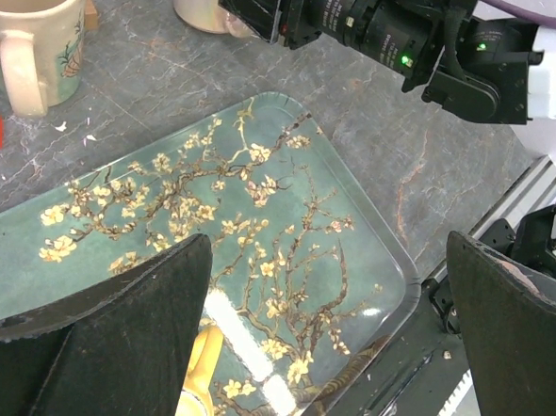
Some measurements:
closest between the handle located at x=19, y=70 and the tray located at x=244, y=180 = The handle.
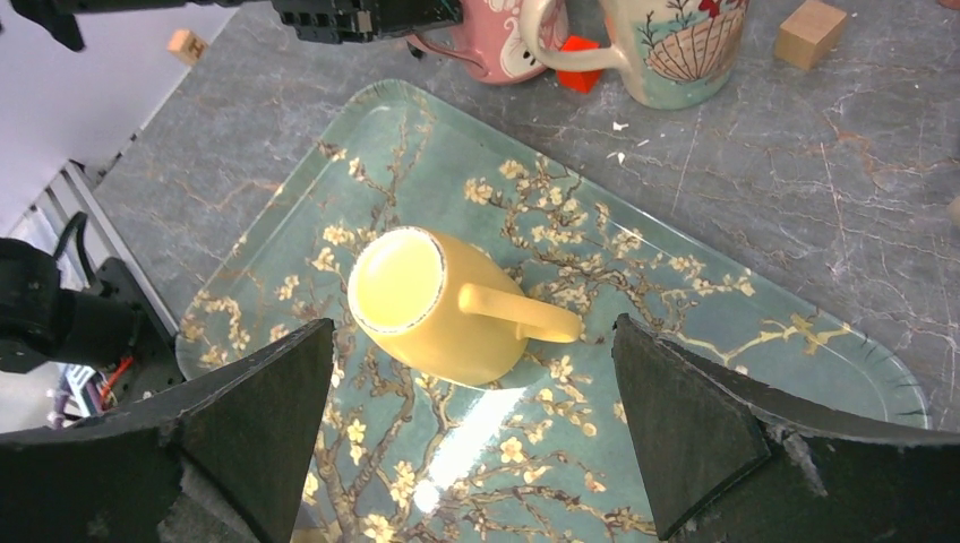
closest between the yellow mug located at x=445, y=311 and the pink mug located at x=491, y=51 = The yellow mug.
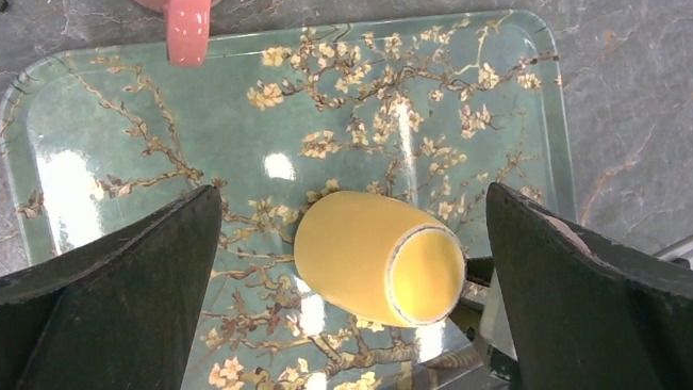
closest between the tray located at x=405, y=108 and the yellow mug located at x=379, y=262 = The yellow mug.
